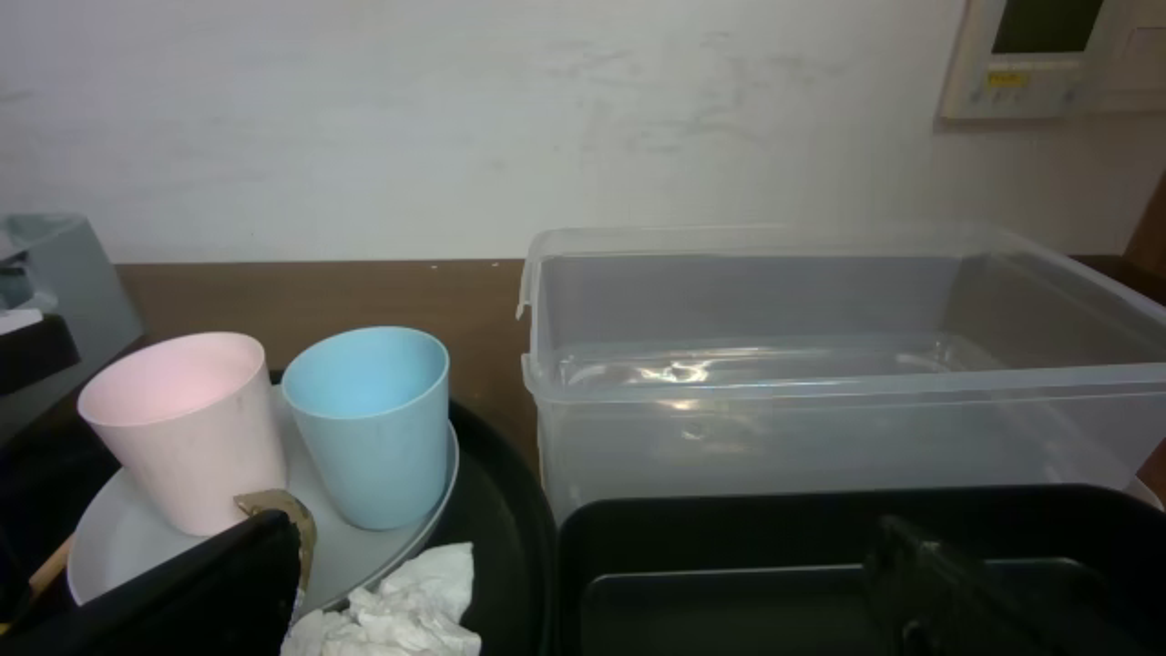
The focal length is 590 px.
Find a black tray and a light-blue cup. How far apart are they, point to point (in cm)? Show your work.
Black tray: pixel (695, 574), depth ≈ 28.6 cm
Light-blue cup: pixel (367, 381), depth ≈ 31.9 cm
Offset in the image plane ≈ 19.3 cm
Depth offset = 31.9 − 28.6 = 3.3 cm
Total distance = √(offset in the image plane² + depth offset²) = √(19.3² + 3.3²) = 19.6 cm
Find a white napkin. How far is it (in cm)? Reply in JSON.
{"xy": [398, 622], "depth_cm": 23.0}
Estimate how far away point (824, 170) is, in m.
0.586
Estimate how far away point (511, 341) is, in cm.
48.5
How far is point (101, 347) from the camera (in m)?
0.456
